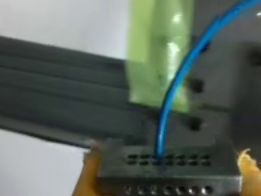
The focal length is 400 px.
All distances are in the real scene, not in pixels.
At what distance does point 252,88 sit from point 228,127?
3.4 cm

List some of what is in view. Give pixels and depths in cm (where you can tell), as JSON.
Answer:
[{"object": "blue cable", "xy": [174, 84]}, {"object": "green tape", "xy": [161, 23], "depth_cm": 29.8}, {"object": "connector", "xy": [168, 164]}]

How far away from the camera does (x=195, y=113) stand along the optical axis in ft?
0.979

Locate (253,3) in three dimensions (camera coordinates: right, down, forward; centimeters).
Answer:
(8.2, -6.3, 26.5)

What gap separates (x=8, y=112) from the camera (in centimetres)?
40.0

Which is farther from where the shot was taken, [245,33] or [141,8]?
[141,8]

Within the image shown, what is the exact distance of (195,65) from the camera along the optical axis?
29.3 cm

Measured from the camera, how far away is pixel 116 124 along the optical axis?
33.9cm

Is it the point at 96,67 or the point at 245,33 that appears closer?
the point at 245,33

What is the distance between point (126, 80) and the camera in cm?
32.8

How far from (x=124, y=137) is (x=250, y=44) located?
130 mm

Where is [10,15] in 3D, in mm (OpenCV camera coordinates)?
(-108, -74, 376)

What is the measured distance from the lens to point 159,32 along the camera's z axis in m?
0.299

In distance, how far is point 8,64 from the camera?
15.34 inches

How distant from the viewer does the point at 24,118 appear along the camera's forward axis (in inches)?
15.38

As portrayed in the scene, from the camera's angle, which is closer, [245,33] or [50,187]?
[245,33]

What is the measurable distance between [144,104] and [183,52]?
0.178 ft
